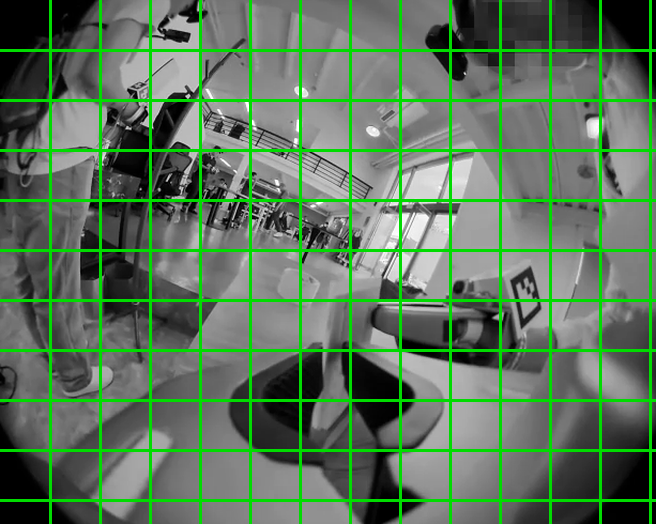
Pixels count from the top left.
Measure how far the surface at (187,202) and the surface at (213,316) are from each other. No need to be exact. 13 ft.
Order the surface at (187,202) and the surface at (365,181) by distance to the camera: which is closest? The surface at (187,202).
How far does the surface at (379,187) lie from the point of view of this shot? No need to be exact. 19 ft.
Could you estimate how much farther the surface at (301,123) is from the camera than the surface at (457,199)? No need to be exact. 6 ft.
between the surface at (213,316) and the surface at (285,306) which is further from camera The surface at (285,306).
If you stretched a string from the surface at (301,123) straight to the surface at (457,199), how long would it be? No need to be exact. 19 ft.
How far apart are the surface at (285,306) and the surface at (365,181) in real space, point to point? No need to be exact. 23 ft.
